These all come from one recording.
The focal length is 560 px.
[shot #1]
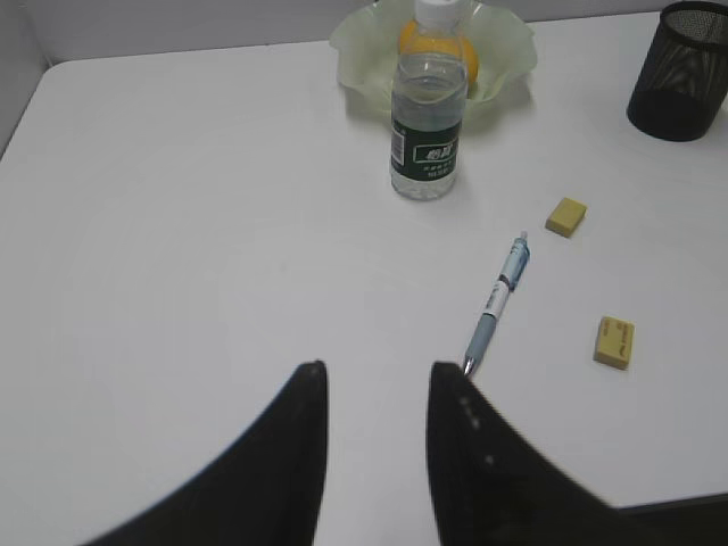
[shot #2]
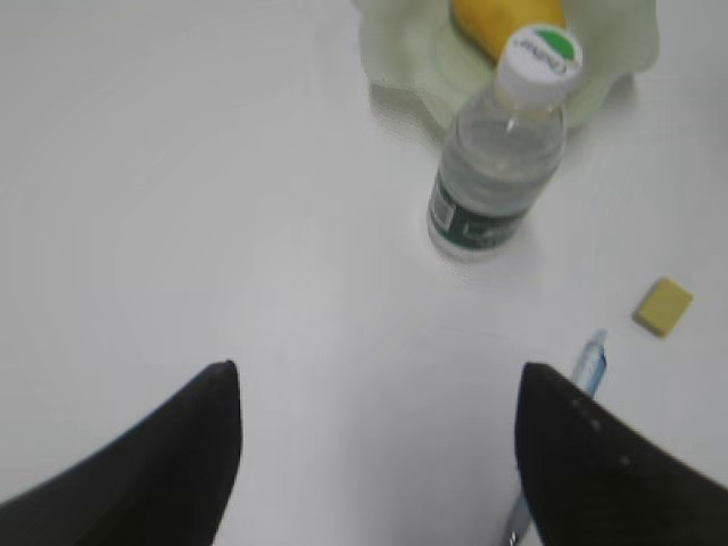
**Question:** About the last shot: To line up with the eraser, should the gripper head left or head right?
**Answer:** Right

